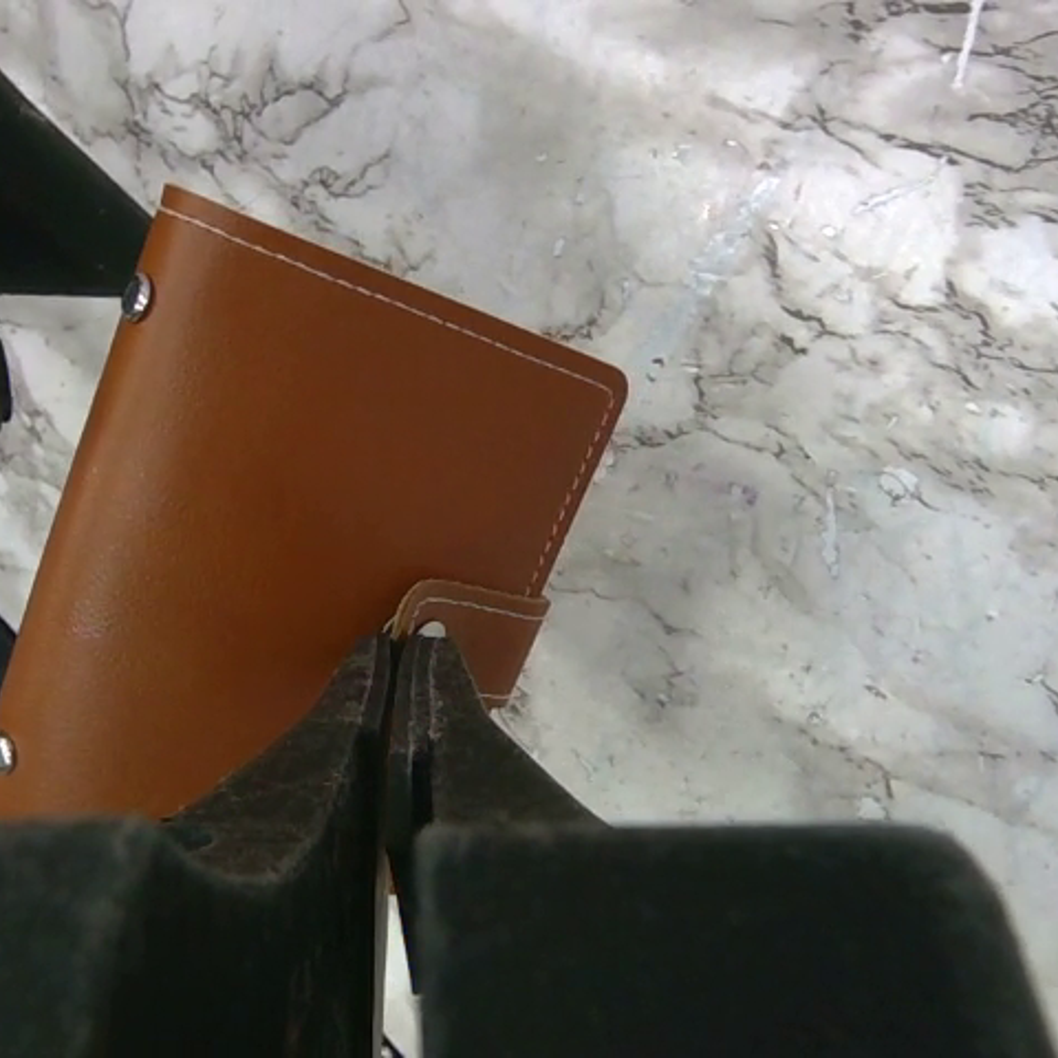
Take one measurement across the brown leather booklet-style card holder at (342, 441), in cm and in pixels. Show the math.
Real size ≈ 7.5 cm
Opposite edges: (62, 497), (520, 662)
Size in pixels = √((520 − 62)² + (662 − 497)²) = 487 px
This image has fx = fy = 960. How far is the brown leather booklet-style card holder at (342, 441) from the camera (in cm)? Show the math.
Depth = focal length × real size / size in pixels = 960 × 7.5 / 487 = 14.8 cm
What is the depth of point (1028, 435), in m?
0.20
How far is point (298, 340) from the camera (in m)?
0.13
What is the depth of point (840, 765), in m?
0.22
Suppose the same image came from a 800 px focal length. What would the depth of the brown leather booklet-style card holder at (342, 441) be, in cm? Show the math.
Depth = focal length × real size / size in pixels = 800 × 7.5 / 487 = 12.3 cm
